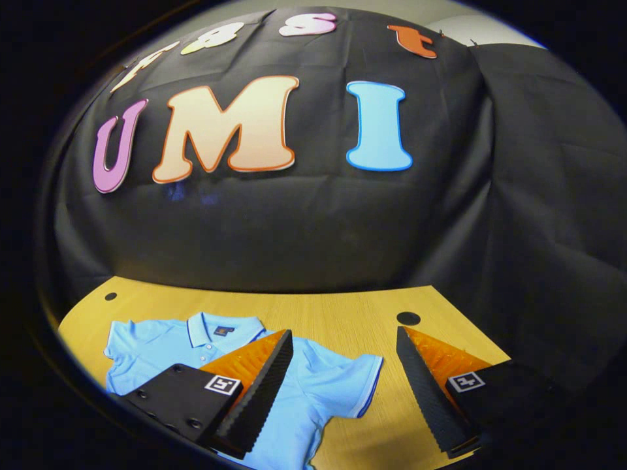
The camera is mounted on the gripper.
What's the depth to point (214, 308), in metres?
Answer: 0.438 metres
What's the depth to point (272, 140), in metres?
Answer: 0.420 metres
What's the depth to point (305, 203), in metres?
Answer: 0.466 metres
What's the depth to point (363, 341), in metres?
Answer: 0.335 metres
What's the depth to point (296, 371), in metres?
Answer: 0.269 metres
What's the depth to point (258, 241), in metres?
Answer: 0.482 metres
